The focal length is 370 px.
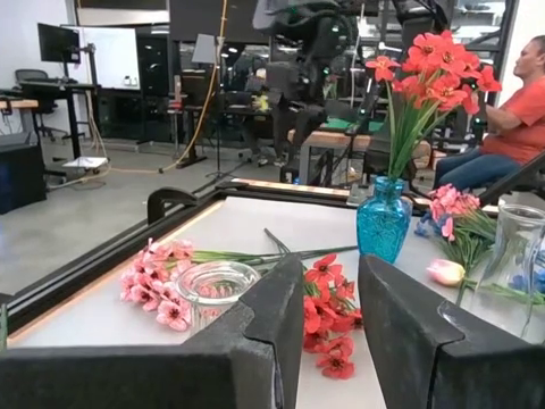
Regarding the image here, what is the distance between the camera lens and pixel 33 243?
2534mm

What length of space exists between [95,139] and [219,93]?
2062mm

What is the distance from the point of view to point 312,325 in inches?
13.33

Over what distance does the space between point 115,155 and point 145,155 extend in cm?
39.1

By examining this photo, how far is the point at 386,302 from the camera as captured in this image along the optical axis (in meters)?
0.079

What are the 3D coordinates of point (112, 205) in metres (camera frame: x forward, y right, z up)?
(3.299, -1.385, -0.007)

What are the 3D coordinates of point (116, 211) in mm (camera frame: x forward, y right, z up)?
(3150, -1295, -63)

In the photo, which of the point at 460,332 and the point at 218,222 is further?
the point at 218,222

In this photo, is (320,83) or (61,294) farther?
(320,83)

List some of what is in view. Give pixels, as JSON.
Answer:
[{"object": "person", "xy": [509, 108]}]

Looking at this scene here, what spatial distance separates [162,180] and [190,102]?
101.6 cm

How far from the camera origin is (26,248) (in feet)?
8.128

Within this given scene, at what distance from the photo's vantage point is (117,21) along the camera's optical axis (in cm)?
505.4

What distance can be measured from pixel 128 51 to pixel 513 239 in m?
5.439

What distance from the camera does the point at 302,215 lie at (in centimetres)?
71.3

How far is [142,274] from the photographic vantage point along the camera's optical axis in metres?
0.447

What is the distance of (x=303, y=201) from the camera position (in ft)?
2.574
